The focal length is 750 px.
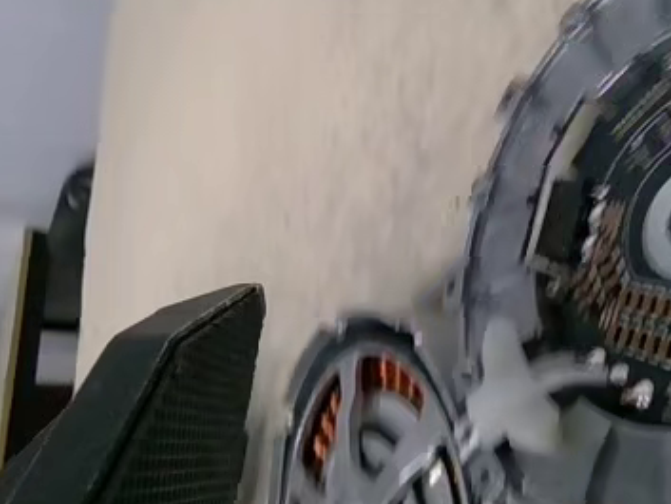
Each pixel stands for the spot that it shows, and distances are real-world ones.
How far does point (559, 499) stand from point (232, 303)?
4.9 centimetres

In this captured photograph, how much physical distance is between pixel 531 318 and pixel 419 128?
0.10m

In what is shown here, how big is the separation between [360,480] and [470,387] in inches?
1.74

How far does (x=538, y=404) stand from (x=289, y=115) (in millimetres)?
203

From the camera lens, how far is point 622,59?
0.11m

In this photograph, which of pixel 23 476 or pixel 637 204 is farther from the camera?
pixel 637 204

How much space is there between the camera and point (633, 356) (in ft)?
0.32

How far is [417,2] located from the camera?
8.16 inches

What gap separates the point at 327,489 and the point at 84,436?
99 mm

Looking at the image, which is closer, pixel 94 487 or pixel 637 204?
pixel 94 487

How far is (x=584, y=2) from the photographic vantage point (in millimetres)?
107

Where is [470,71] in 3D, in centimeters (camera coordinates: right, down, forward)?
(3.3, -4.4, 17.9)

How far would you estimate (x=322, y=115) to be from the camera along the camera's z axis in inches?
10.14

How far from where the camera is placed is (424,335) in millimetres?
133

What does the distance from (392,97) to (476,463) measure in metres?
0.13

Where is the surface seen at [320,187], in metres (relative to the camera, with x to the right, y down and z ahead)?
(-0.004, -0.022, 0.252)

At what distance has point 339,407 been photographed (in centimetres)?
16.0

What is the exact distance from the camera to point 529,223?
11.9cm

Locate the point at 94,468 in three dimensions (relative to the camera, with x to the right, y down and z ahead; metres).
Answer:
(-0.019, 0.018, 0.065)

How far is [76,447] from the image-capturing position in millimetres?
68
